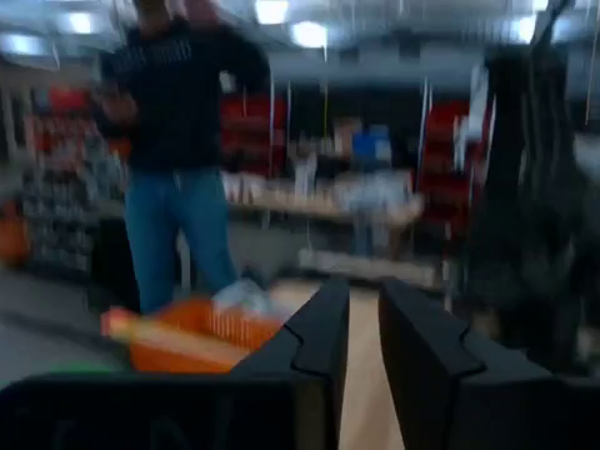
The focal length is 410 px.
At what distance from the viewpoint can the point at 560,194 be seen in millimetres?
370

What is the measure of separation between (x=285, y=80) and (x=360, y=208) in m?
3.031

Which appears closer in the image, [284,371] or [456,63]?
[284,371]

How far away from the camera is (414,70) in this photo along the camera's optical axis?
4084mm

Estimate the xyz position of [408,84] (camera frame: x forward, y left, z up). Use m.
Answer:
(4.019, -1.097, 1.422)

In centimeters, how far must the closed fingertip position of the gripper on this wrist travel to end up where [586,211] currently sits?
28.7

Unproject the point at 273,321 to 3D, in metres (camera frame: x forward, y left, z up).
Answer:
(0.486, 0.031, -0.116)

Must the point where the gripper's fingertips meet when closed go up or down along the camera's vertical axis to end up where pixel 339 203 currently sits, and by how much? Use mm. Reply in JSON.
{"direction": "up", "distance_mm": 129}

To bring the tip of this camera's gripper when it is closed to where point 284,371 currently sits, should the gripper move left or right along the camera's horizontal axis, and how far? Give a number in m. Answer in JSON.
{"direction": "left", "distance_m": 0.021}

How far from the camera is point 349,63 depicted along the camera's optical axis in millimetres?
4243

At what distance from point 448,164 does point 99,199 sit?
9.270ft

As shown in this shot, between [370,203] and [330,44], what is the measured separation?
299.2cm

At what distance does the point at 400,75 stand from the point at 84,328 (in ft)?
11.702

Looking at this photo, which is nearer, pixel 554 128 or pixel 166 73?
pixel 554 128

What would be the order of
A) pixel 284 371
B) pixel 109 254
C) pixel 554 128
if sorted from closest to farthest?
1. pixel 284 371
2. pixel 554 128
3. pixel 109 254

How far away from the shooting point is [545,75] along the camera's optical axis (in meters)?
0.448

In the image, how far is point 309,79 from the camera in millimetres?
4408

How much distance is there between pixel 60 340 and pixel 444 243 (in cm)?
295.4

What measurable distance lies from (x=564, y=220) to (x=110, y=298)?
243.5cm

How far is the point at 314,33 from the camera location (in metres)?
4.294

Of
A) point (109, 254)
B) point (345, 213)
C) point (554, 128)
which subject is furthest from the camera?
point (109, 254)

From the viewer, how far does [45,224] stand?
3.067 metres

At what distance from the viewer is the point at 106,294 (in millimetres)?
2385

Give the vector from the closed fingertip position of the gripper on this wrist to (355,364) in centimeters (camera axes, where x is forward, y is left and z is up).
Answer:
(39.3, -5.1, -15.5)

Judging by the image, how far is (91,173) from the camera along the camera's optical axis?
2.813 meters

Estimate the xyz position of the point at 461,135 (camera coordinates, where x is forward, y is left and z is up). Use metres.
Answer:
(2.244, -0.926, 0.511)

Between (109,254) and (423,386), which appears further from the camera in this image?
(109,254)
